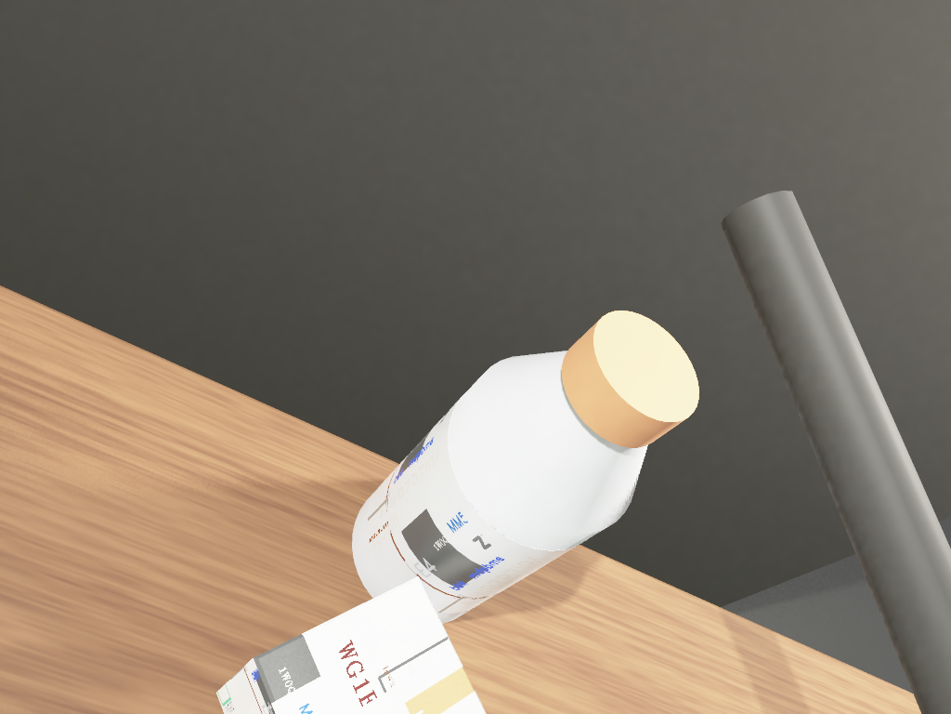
Camera-to-pixel 523,567 range?
Answer:
0.198 m
how about pixel 487,466, is it farther than 0.07 m from the camera
Answer:
Yes
What's the difference between how far pixel 395,451 is and how far pixel 519,505 is from the camera?
Answer:
0.667 m
